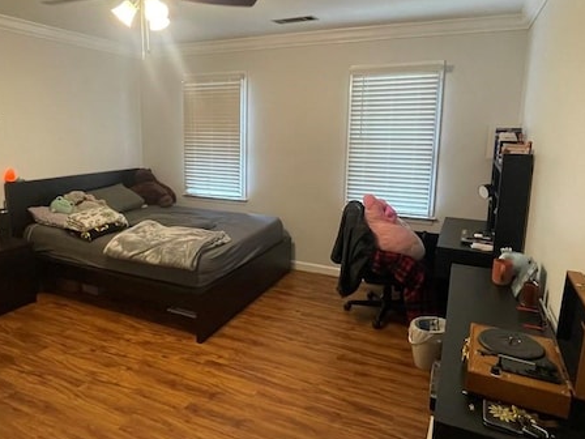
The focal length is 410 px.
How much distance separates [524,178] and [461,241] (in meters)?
0.69

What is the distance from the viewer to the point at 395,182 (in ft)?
13.7

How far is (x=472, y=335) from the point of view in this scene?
65.7 inches

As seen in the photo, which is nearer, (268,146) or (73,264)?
(73,264)

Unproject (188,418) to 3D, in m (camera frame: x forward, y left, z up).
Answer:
(2.31, 0.59, -1.11)

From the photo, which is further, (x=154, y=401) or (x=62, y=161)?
(x=62, y=161)

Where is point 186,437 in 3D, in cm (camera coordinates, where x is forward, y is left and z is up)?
(218, 57, -114)

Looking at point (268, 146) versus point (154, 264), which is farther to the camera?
point (268, 146)

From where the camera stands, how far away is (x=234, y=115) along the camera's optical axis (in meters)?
4.65

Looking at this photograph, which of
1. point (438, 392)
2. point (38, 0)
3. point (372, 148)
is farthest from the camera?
point (372, 148)

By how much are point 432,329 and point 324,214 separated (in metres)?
1.92

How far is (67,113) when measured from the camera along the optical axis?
4.21m

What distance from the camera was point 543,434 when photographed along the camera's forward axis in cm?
129

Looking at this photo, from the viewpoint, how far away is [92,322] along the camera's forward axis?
3.34 metres

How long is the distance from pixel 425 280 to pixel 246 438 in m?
1.88

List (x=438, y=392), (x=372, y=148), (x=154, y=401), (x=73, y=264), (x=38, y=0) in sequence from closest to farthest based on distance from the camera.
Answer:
(x=438, y=392)
(x=154, y=401)
(x=38, y=0)
(x=73, y=264)
(x=372, y=148)

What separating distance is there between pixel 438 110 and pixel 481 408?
9.96 feet

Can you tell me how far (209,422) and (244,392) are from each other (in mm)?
319

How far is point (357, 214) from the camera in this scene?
11.1 feet

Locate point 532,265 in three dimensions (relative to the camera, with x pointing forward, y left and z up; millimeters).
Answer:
(2322, -1289, -244)

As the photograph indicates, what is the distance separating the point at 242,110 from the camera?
459cm

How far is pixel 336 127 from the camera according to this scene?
425cm

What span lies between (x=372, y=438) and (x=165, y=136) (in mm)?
4191
